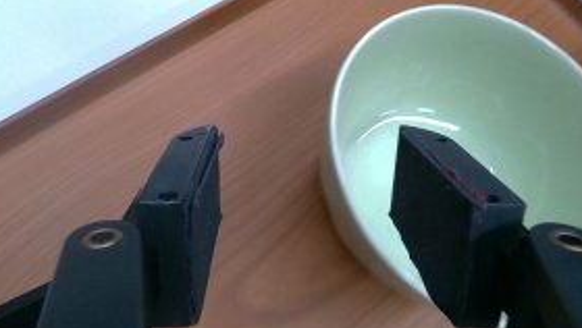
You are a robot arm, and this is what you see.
From the camera's viewpoint, the closer of the spot at (57, 21) and the spot at (474, 285) is the spot at (474, 285).
The distance of the spot at (292, 183) from the spot at (562, 36) is about 20.2 cm.
The spot at (547, 13) appears at a camera distance of 28.7 cm.
The spot at (298, 133) has a depth from the camera of 21.9 cm.
